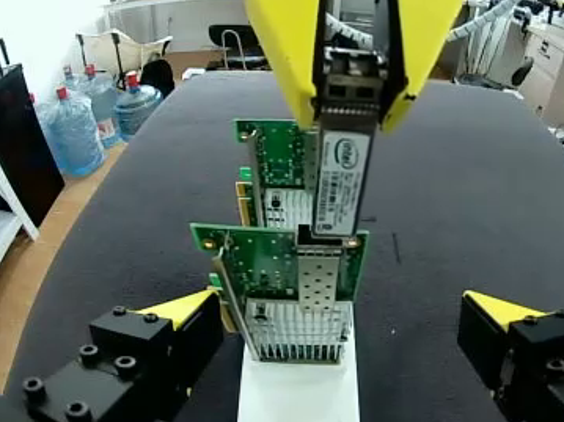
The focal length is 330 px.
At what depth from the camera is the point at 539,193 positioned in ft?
1.076

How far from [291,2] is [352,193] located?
0.198ft

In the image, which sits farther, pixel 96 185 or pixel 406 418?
pixel 96 185

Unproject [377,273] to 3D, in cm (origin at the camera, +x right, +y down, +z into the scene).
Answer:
(8.2, 5.6, 27.6)

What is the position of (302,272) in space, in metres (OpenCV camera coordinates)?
(0.007, 0.024, 0.127)

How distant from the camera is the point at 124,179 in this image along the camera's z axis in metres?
0.382

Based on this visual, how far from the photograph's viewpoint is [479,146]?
1.322 ft

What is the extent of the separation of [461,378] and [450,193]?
21.5 centimetres

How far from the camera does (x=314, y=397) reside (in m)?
0.200

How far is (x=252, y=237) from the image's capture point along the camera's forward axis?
0.124 m

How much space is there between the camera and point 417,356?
21.8cm

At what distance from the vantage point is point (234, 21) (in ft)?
8.673

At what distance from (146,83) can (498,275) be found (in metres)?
2.050

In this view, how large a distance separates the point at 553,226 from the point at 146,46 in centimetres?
213.3

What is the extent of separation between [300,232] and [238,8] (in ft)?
10.059

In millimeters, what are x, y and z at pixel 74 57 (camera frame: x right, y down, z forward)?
(-1573, -1032, 1875)

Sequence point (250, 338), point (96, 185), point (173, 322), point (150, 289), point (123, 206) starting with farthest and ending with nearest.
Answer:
point (96, 185)
point (123, 206)
point (150, 289)
point (250, 338)
point (173, 322)

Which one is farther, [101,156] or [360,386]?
[101,156]

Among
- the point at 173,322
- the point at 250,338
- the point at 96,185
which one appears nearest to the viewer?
the point at 173,322

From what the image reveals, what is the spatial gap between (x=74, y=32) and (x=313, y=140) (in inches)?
100.94

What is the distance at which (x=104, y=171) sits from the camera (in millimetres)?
1639

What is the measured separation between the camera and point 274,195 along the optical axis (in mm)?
201

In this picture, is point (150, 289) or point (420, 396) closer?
point (420, 396)
